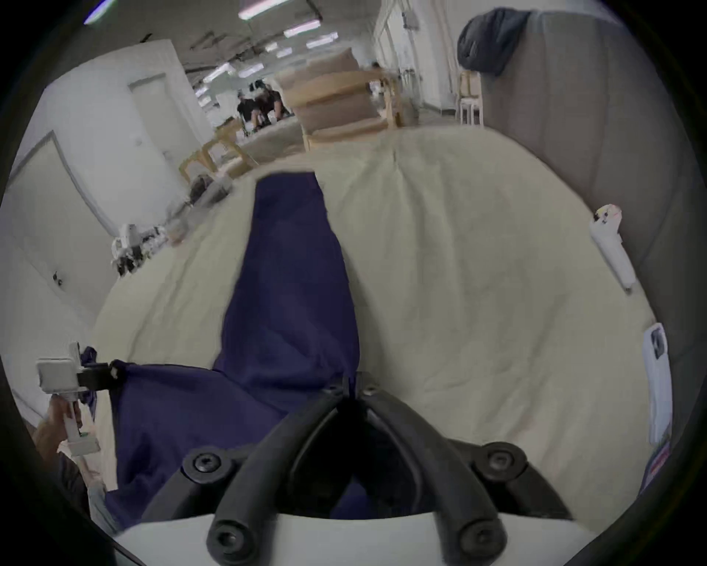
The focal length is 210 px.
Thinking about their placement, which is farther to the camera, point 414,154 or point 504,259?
point 414,154

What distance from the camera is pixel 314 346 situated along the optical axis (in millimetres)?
165

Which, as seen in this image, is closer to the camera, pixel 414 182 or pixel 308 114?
pixel 414 182

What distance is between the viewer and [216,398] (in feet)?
0.512

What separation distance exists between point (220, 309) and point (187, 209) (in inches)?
19.33

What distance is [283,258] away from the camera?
24.4 cm

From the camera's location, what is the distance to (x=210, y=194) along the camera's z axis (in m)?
0.518

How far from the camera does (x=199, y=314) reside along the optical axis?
0.259 m

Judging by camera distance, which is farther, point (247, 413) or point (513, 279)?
point (513, 279)

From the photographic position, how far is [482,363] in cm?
14.2

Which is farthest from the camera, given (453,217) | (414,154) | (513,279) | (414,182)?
(414,154)

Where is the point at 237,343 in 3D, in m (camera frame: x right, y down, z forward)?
(-0.120, 0.061, 0.190)

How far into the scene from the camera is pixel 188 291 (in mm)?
302

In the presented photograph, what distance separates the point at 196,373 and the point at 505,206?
44.1 centimetres

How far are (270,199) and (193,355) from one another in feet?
1.003

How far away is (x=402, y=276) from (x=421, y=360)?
88 millimetres

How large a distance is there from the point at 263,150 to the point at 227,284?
1.739m

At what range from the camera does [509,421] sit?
0.108 metres

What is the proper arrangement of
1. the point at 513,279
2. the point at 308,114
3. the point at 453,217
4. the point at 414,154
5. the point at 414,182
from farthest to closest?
the point at 308,114 > the point at 414,154 > the point at 414,182 > the point at 453,217 > the point at 513,279

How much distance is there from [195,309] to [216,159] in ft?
6.499

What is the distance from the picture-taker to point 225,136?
0.915m

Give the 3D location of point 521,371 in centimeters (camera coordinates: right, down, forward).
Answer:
(13.8, 7.2, 12.6)

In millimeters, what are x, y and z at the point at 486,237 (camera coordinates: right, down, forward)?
(157, -55, 211)
